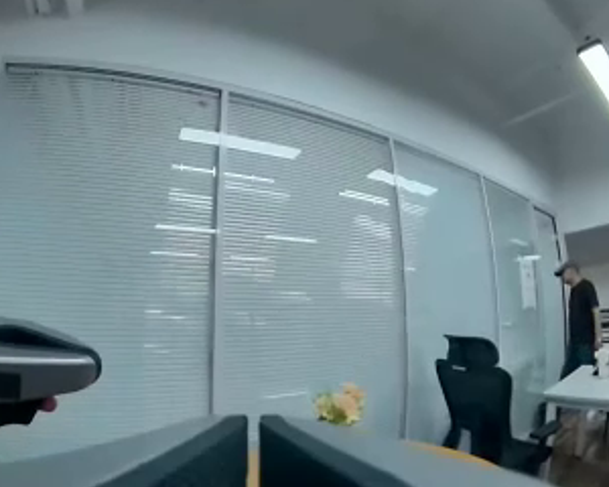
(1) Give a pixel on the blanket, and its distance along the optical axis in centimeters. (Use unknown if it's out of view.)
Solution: unknown
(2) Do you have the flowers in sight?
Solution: yes
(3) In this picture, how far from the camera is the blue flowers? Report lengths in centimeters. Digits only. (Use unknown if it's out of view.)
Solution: unknown
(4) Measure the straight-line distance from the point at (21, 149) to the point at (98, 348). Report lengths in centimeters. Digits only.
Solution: 91.0
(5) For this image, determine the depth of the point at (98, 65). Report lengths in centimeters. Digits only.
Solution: 113.5
